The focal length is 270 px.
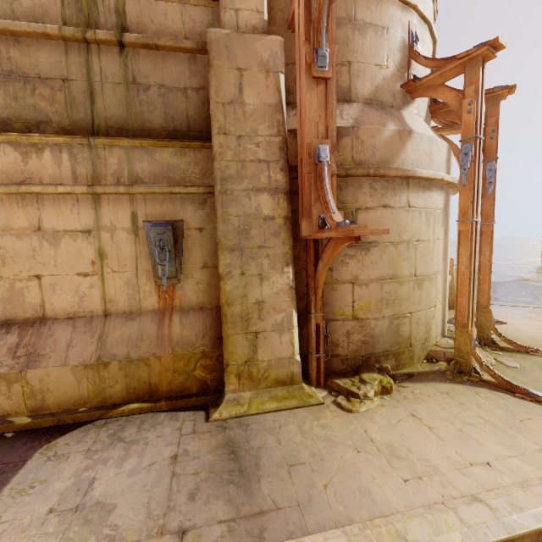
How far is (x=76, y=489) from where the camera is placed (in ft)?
8.47

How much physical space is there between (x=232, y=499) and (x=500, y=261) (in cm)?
6386

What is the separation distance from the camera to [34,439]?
129 inches

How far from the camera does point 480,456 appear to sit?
2.81 m

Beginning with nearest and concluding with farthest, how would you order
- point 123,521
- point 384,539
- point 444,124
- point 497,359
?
point 384,539 → point 123,521 → point 497,359 → point 444,124

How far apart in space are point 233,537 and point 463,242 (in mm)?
4701

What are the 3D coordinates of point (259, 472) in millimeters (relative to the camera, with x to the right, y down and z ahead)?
(-114, 2009, 2695)

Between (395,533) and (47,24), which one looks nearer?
(395,533)

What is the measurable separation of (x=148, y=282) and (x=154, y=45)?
11.2ft

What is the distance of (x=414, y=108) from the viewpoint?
501cm

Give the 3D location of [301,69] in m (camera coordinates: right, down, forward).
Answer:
(0.42, -2.82, 3.80)

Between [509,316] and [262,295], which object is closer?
[262,295]

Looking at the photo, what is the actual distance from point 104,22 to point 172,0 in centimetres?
102

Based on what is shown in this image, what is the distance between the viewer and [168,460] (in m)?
2.89

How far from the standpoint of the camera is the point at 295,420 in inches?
137

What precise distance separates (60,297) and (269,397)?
3291 mm

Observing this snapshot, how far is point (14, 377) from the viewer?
3.47 metres

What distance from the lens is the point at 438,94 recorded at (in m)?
4.50

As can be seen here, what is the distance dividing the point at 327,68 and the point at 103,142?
317 centimetres

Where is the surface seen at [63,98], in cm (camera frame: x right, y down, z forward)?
(-291, -242, 381)

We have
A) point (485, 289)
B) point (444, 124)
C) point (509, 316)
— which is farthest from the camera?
point (509, 316)

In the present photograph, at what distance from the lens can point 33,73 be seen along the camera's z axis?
3.71 m

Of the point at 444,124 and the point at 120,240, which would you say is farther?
the point at 444,124
